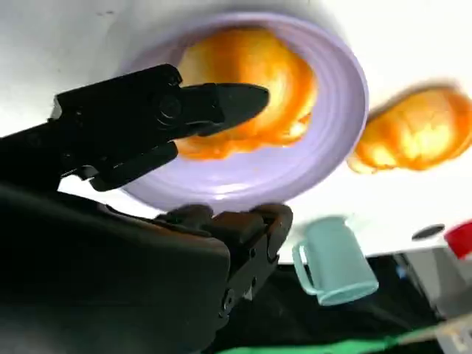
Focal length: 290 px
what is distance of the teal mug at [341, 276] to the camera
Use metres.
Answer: 0.341 metres.
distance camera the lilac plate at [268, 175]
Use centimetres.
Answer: 27.4 centimetres.
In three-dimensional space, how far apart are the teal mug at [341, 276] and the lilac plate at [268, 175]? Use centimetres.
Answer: 16.7 centimetres.
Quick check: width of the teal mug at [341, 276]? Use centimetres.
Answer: 8.7 centimetres.
